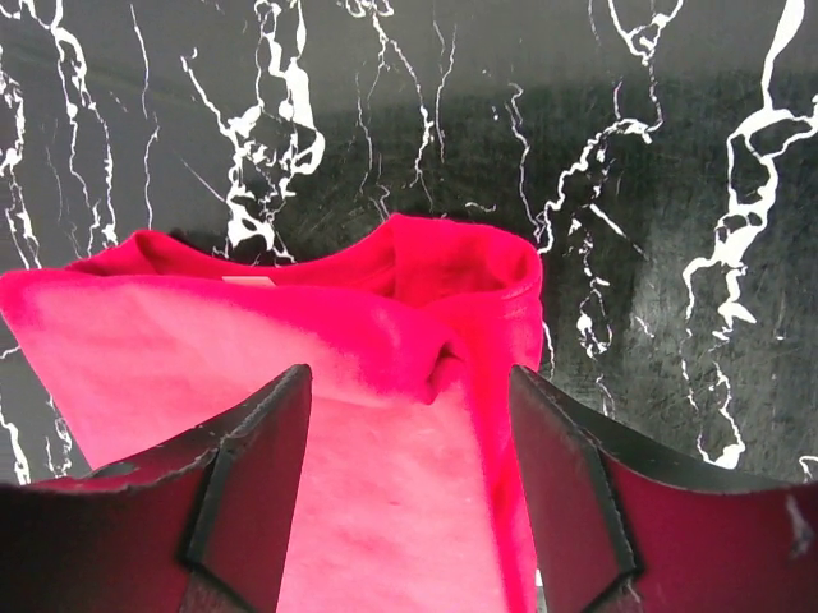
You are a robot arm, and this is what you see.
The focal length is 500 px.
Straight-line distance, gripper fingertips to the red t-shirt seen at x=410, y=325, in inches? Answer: 1.4
